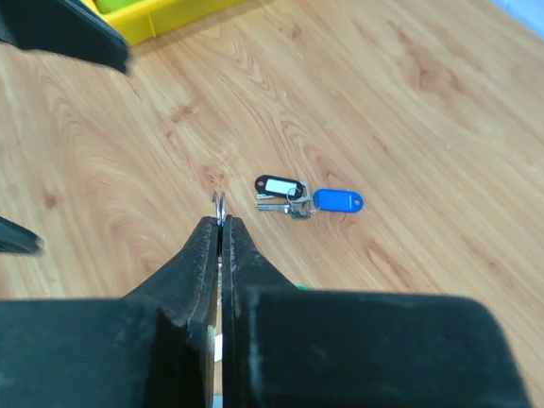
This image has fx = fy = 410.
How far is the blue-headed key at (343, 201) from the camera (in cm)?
40.2
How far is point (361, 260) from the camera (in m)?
0.373
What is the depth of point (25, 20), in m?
0.168
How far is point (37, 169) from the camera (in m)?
0.434
